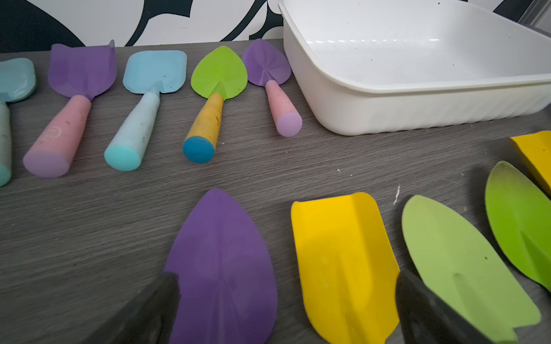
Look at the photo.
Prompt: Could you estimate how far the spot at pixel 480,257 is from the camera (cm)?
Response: 17 centimetres

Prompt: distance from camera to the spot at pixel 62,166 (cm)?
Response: 18 centimetres

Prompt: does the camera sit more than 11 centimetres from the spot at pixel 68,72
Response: yes

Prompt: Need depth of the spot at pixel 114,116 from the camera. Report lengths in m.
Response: 0.25 metres

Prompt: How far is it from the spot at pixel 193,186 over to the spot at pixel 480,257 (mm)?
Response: 238 millimetres

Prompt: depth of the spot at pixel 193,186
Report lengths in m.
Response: 0.20 metres

